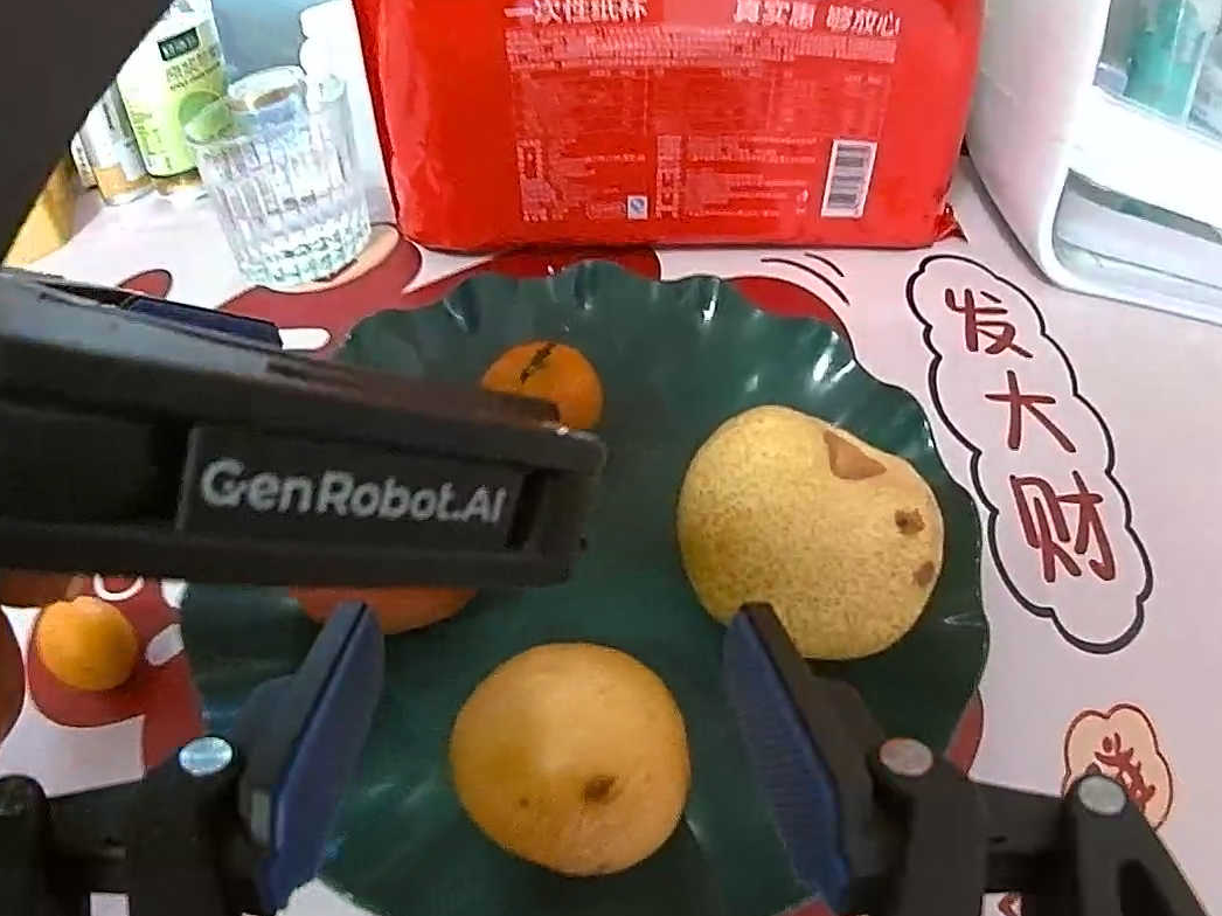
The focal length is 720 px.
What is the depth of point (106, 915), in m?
0.14
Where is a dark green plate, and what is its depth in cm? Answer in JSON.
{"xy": [682, 355], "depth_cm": 25.7}
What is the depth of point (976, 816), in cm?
6.2
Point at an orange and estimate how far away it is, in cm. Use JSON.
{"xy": [547, 370], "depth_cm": 22.3}
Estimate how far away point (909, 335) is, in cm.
28.5
